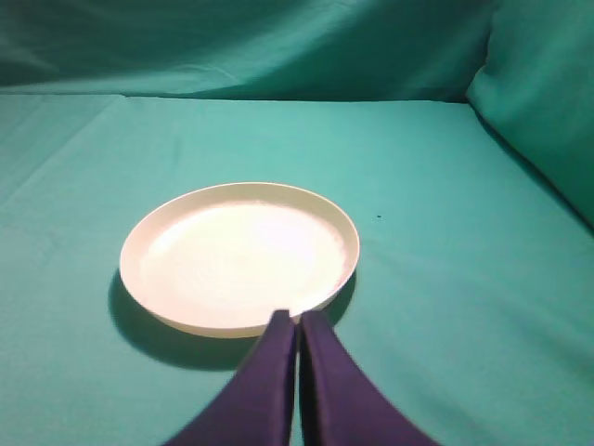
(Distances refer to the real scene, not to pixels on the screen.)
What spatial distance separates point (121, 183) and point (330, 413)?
0.457 m

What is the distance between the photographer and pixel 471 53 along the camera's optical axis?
66.7 cm

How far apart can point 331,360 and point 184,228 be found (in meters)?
0.337

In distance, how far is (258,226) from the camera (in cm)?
41.2

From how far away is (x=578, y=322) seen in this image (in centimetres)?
31.7

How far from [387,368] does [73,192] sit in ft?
1.159

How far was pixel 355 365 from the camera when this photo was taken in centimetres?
8.8

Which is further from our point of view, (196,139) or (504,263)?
(196,139)

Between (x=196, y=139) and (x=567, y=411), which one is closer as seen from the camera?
(x=567, y=411)

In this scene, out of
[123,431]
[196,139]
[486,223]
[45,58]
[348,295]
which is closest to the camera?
[123,431]

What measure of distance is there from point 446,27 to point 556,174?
30.0cm

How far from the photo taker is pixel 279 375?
83mm

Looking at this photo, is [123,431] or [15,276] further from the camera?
[15,276]

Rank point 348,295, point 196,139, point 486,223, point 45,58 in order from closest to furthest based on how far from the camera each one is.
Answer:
point 348,295, point 486,223, point 196,139, point 45,58

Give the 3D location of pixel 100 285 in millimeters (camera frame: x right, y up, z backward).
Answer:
(-151, -60, -348)

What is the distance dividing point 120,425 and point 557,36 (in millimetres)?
498

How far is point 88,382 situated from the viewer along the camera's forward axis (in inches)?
10.91

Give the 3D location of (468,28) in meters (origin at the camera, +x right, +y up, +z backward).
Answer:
(0.239, 0.251, -0.648)

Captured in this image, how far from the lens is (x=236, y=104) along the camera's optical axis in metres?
0.679

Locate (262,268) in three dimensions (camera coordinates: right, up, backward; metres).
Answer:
(-0.030, -0.050, -0.364)

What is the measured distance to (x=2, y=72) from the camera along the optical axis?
722 mm

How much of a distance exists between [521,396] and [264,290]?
0.180 metres

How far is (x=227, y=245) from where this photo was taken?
389 mm
